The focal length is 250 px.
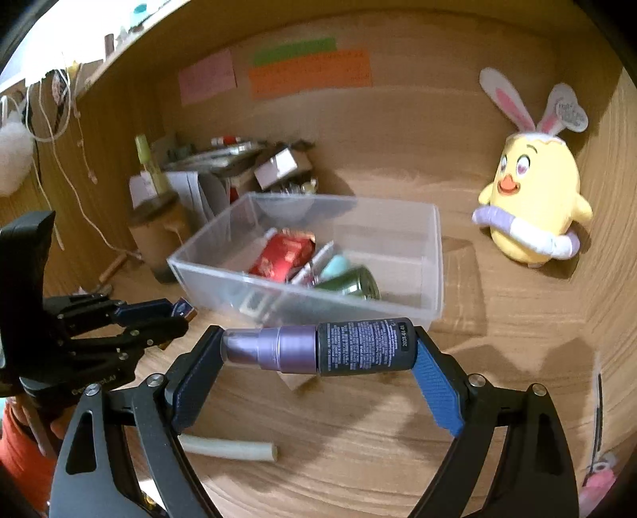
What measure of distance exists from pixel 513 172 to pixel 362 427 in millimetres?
318

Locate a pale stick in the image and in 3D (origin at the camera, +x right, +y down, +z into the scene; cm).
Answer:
[229,446], at (-6.3, 13.5, 13.8)

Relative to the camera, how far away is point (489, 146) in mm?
281

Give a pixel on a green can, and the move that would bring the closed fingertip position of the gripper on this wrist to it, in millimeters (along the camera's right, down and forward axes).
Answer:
(350, 283), offset (28, -22, 62)

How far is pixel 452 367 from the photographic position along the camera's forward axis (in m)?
0.076

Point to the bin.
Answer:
[431,279]

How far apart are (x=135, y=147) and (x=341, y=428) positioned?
59.5 cm

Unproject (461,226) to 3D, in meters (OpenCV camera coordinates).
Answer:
(0.236, -0.061, 0.340)

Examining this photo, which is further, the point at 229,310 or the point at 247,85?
the point at 247,85

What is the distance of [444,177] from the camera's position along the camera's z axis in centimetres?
34.6

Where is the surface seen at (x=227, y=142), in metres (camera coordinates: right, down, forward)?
(-0.164, -0.232, 0.407)

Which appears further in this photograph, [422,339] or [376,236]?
[376,236]

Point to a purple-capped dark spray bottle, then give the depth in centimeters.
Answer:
(339, 351), 9.7 centimeters

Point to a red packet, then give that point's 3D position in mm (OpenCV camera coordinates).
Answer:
[280, 255], at (-40, -11, 298)

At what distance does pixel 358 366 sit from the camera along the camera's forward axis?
0.096 meters

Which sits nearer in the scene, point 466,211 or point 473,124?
point 473,124

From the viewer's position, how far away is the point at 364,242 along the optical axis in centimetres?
31.5

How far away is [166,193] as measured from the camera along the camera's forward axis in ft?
1.031

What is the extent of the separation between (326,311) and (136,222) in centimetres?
26.6

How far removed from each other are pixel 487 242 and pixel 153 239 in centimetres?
47.1

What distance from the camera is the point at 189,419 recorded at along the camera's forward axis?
6.4cm

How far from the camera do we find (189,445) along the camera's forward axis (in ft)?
0.447
